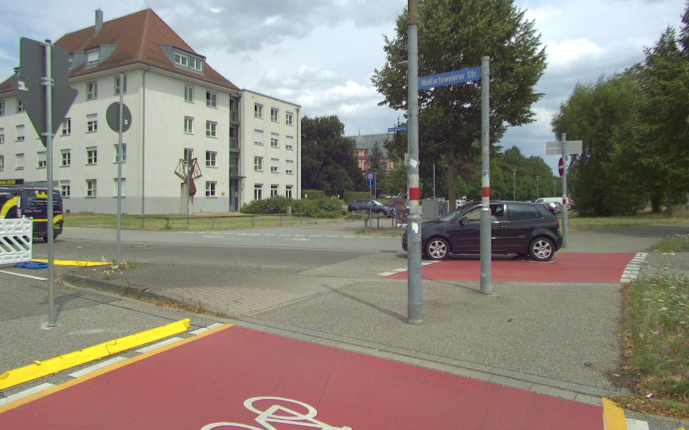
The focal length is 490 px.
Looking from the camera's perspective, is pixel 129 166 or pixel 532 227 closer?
pixel 532 227

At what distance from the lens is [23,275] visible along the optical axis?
9.13 meters

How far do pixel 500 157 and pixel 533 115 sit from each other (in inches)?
88.6

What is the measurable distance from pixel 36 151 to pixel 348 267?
1723 inches

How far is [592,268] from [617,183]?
3128 cm

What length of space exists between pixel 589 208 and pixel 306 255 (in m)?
36.8

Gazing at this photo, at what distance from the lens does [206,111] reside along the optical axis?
43.1m

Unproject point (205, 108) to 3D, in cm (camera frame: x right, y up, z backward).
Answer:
(-1259, 937, -4300)

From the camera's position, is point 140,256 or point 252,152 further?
point 252,152

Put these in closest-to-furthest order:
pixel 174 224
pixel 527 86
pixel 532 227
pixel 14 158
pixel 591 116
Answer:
pixel 532 227 → pixel 527 86 → pixel 174 224 → pixel 591 116 → pixel 14 158

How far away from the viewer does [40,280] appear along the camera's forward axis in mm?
8460

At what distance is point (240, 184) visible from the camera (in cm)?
4828

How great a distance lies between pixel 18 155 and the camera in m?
44.6

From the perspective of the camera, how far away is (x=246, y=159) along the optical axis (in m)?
48.3

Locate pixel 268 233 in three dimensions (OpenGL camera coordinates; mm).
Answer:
(-3506, -842, -22438)

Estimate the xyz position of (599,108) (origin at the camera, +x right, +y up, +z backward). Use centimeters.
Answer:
(1819, 747, -3668)

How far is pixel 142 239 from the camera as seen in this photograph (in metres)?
19.8

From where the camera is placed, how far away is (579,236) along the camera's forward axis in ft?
40.2

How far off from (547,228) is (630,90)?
3190 centimetres

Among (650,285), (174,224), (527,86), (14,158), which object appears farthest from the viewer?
(14,158)

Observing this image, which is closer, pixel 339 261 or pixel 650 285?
pixel 650 285

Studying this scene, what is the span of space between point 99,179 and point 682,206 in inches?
1848

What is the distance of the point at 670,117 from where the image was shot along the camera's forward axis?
20424 mm
